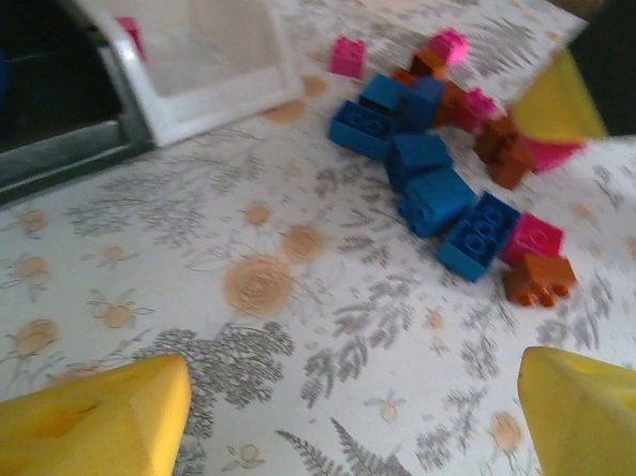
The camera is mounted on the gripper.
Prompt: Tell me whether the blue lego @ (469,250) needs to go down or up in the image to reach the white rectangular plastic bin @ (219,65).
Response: up

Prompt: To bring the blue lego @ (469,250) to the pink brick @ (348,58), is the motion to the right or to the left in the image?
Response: left

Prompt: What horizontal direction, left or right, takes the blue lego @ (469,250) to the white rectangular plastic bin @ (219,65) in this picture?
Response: left

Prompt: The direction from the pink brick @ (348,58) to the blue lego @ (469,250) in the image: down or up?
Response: down

